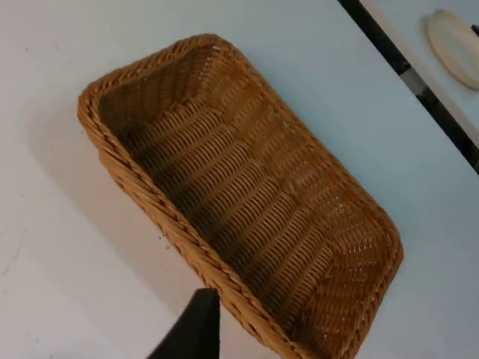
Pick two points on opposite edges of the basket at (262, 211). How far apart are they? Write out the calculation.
Physical size ~ 30.9 cm
Edges: (129, 65), (367, 329)
Apparent size = sqrt((367 - 129)**2 + (329 - 65)**2) = 355 px
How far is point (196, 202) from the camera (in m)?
0.440
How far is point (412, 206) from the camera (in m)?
0.619
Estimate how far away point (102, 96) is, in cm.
37.7
